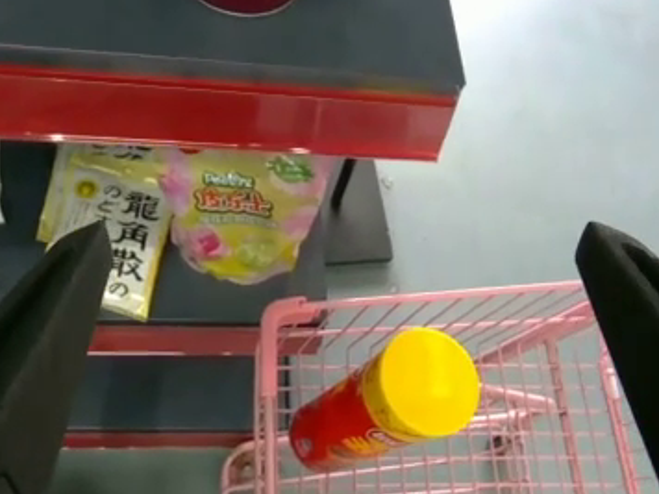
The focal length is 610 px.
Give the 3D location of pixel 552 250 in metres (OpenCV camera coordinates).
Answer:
(0.521, 0.012, 1.456)

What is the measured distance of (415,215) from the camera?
56.27 inches

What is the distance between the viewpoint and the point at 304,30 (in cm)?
34.3

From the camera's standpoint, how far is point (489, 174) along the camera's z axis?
1.51 m

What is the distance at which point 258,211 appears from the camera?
61.1 cm

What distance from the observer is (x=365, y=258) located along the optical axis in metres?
1.32

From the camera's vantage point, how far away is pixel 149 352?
2.252ft

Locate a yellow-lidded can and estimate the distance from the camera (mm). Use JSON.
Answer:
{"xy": [380, 402], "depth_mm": 378}

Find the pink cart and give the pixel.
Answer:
(315,309)

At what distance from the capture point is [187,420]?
991 mm

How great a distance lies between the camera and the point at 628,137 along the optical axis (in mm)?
1648

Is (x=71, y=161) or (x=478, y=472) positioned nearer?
(x=71, y=161)

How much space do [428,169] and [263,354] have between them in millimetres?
1106

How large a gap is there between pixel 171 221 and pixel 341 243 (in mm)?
629

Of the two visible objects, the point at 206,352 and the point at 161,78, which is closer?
the point at 161,78

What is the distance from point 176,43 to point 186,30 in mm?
11

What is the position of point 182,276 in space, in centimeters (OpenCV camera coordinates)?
(-16.8, 3.6, 69.2)

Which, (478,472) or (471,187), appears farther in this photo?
(471,187)

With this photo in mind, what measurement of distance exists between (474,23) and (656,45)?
1.800 ft
